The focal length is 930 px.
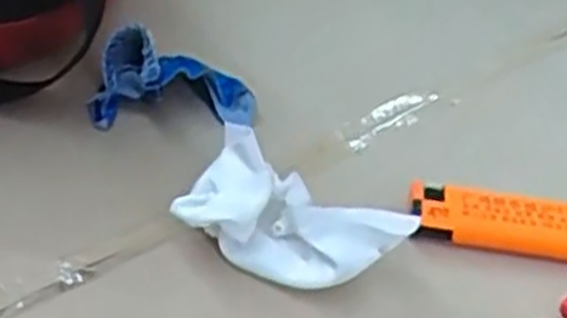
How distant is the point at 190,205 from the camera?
0.334 m

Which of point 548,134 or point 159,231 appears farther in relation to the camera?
point 548,134

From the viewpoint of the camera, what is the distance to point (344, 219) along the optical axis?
32.9 centimetres

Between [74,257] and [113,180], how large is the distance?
0.042 metres

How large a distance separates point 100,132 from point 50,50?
0.157 ft

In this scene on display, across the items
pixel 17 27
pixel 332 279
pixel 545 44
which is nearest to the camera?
pixel 332 279

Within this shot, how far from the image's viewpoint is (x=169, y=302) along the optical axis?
1.104ft

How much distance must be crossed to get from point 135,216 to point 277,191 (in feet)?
0.205

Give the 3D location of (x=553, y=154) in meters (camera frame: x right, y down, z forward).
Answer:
(0.118, -0.002, 0.411)

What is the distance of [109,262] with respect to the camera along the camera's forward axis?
34.8cm

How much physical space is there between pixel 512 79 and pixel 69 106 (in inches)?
8.11

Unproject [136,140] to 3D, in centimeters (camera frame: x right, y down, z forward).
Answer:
(-6.3, -0.8, 39.6)

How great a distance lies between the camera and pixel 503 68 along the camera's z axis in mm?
445

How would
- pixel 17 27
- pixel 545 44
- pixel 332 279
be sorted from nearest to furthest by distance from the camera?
pixel 332 279 → pixel 17 27 → pixel 545 44

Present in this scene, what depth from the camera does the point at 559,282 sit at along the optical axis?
0.349 meters

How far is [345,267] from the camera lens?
329mm

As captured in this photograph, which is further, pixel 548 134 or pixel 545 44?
pixel 545 44

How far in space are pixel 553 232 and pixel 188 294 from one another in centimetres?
14.0

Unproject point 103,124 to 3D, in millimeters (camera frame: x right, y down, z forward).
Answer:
(-79, -15, 404)

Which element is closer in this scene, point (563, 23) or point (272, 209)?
point (272, 209)

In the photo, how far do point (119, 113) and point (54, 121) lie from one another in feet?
0.095

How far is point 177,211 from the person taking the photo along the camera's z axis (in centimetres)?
33.2

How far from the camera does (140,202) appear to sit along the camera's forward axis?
0.366 m
